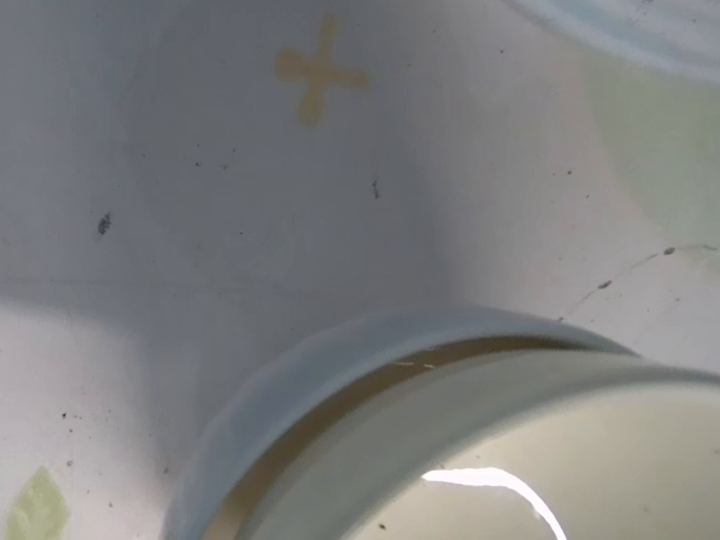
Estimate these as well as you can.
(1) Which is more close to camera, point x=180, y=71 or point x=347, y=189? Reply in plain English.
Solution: Going with point x=180, y=71.
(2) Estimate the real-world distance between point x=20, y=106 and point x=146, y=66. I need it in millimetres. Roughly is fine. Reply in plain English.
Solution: Just about 30 millimetres.
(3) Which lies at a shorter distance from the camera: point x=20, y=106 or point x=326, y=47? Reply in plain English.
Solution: Closer: point x=20, y=106
